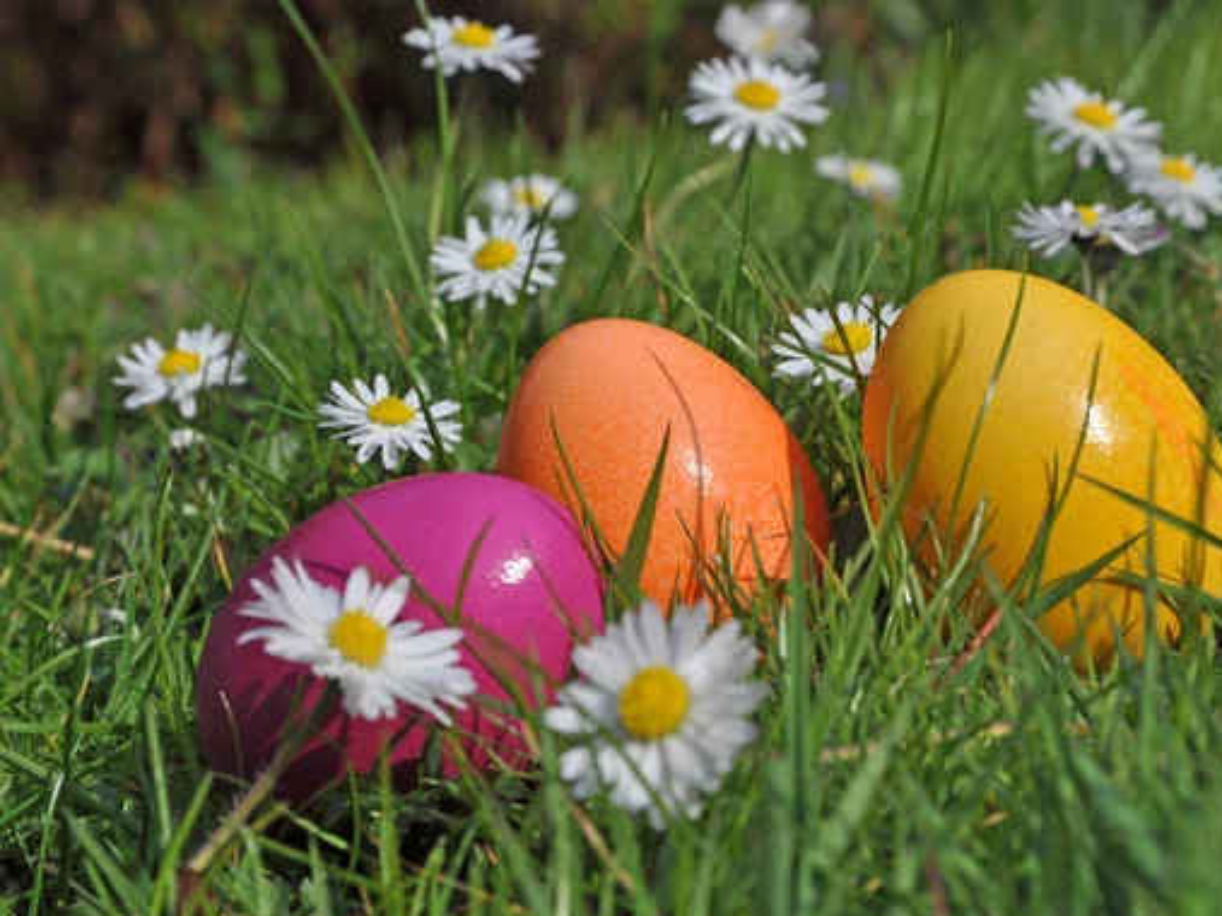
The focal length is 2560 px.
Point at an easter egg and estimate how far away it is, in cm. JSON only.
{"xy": [447, 565], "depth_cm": 31.4}
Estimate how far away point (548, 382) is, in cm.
33.9
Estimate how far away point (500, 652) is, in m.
0.308
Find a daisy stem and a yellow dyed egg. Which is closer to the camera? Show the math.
Daisy stem: at (251, 796), depth: about 28.9 cm
Yellow dyed egg: at (1037, 449), depth: about 32.2 cm
Depths: 28.9 < 32.2
Answer: daisy stem
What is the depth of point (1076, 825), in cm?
27.1
